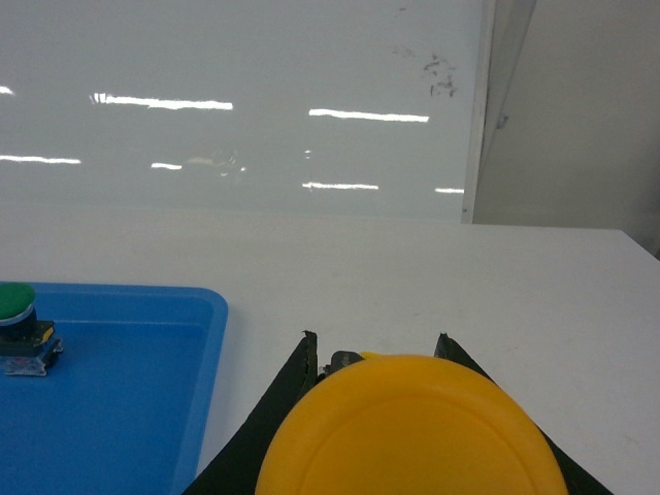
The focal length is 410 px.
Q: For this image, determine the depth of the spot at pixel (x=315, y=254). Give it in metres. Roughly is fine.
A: I'd estimate 0.54 m.
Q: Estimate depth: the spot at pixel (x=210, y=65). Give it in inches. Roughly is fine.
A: Somewhere near 22 in.
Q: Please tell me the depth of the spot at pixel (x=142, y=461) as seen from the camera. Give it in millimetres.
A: 299 mm, roughly.
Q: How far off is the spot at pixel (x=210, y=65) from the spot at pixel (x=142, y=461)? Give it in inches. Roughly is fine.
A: Looks like 19 in.
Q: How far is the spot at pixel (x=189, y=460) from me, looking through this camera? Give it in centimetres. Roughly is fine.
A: Approximately 27 cm.
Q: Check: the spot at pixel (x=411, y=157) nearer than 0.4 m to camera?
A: nope
